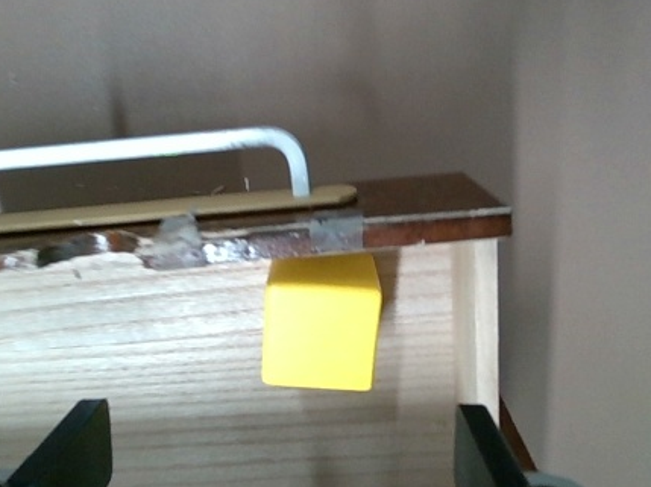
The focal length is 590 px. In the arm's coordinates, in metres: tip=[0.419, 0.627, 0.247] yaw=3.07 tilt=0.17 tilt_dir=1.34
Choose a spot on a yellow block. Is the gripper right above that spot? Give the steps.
Yellow block: at (323, 323)
Going straight down, the gripper lands at: (305, 281)
Error right in the picture: about 0.007 m
Error up in the picture: about -0.020 m
Picture right, in the arm's axes = (cos(yaw), sin(yaw)) = (cos(3.07), sin(3.07)) = (-0.997, 0.072)
Picture up, in the arm's axes = (-sin(yaw), cos(yaw)) = (-0.072, -0.997)
Move = error right * picture right + error up * picture up = 0.007 * (-0.997, 0.072) + (-0.020) * (-0.072, -0.997) = (-0.006, 0.020) m
New position = tip + move = (0.419, 0.627) + (-0.006, 0.020) = (0.413, 0.647) m
Distance to move = sqrt((-0.006)^2 + 0.020^2) = 0.021 m
Lined up (within 0.02 m)? 0.021 >= 0.02, so no
